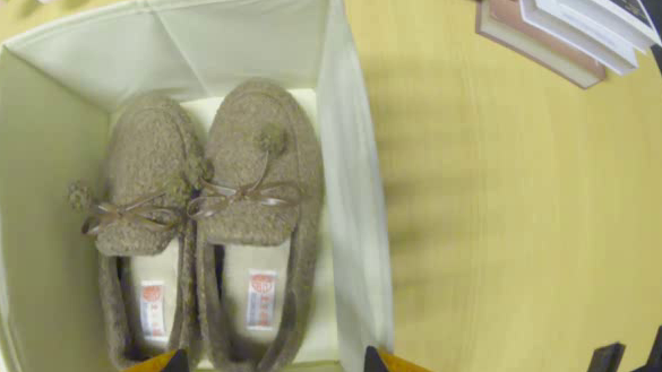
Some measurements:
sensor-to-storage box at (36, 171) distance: 189 millimeters
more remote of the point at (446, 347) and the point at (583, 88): the point at (583, 88)
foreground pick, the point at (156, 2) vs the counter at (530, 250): the point at (156, 2)
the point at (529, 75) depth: 367 millimeters
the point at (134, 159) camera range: 228 millimeters
